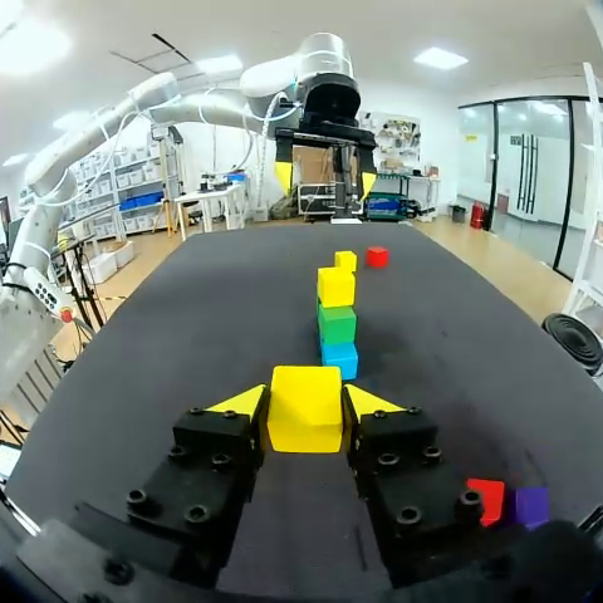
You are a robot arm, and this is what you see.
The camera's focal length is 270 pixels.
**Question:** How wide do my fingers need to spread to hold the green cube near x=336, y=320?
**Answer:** Approx. 0.033 m.

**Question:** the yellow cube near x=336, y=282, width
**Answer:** Approx. 0.035 m.

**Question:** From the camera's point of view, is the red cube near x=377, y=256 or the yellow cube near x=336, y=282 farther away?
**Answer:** The red cube.

